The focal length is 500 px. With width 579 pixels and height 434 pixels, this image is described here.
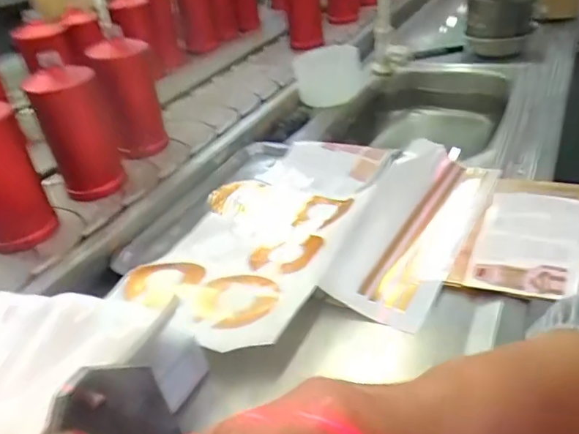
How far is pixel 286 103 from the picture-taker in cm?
98.4

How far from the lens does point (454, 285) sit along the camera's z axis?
0.500 meters

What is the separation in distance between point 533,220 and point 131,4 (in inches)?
36.99

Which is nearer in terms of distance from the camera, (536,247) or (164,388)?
(164,388)

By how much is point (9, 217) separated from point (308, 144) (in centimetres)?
41.9

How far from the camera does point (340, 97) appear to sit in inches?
44.82

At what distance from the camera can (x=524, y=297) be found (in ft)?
1.537

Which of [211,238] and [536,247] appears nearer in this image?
[536,247]

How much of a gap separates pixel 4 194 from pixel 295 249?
1.172ft

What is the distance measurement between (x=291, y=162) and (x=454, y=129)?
18.41 inches

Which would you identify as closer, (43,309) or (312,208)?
(43,309)

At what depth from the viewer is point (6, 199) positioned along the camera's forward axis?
617mm

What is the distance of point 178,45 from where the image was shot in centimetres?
126.5

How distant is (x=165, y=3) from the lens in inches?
44.47

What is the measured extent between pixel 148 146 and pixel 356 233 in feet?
1.232

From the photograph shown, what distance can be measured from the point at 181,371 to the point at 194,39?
98.6cm

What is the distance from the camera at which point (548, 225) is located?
1.799 feet

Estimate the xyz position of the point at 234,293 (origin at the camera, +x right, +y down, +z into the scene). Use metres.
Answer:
(-0.056, 0.079, 0.516)

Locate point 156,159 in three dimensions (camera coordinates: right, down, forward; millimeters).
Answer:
(-211, -91, 801)

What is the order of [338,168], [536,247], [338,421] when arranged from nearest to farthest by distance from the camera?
1. [338,421]
2. [536,247]
3. [338,168]

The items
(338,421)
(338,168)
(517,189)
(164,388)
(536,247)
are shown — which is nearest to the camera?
(338,421)

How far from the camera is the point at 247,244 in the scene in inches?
25.31

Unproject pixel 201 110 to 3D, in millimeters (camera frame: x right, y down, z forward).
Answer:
(-161, -195, 928)
